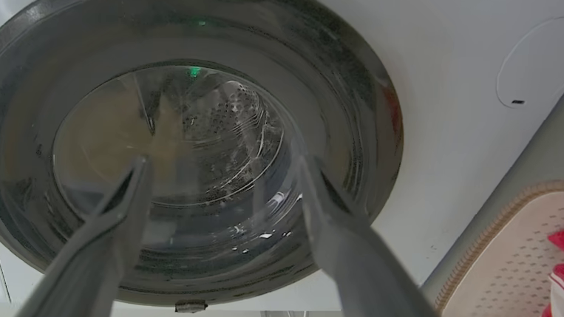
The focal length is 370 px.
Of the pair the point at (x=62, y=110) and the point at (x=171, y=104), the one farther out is the point at (x=171, y=104).
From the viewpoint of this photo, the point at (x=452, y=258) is 699 mm away.
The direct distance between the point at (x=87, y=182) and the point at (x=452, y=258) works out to 620 mm.
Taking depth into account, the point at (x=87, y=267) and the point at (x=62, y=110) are 336 mm apart.
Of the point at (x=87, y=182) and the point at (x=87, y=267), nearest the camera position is the point at (x=87, y=267).
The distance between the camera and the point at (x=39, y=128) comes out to 355 mm.
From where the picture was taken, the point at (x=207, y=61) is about 347 mm away.
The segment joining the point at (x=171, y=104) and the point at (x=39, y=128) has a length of 151 mm.
